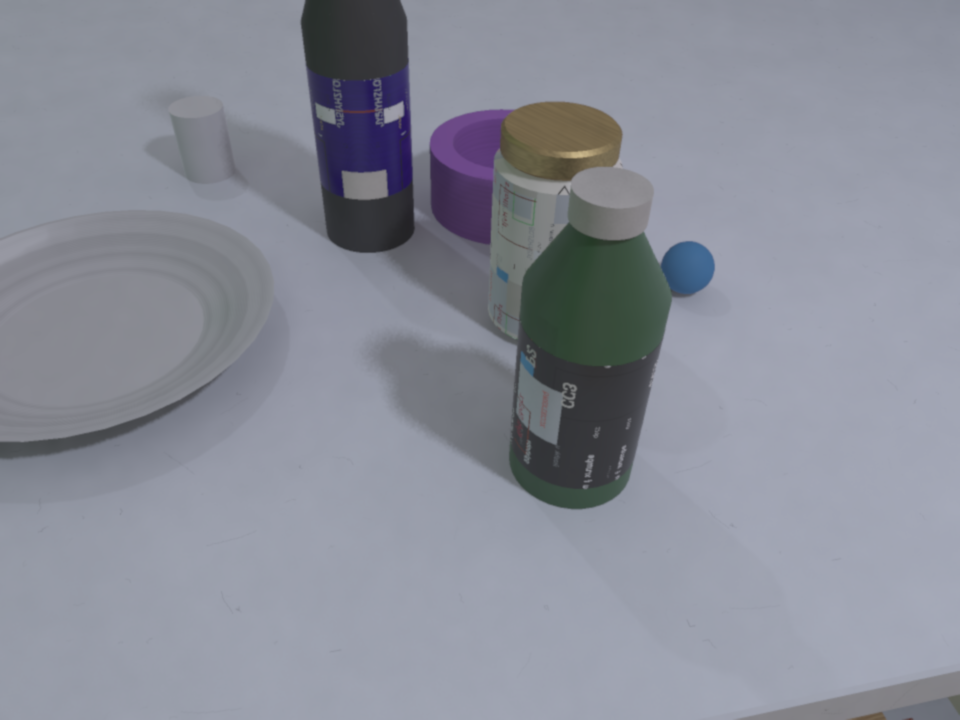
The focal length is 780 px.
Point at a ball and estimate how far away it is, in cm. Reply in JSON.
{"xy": [688, 267], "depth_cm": 46.2}
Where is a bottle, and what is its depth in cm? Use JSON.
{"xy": [588, 345], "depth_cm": 29.3}
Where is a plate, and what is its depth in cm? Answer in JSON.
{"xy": [120, 317], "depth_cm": 44.8}
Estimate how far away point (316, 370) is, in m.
0.424
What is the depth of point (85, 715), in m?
0.284
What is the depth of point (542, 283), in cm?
29.8
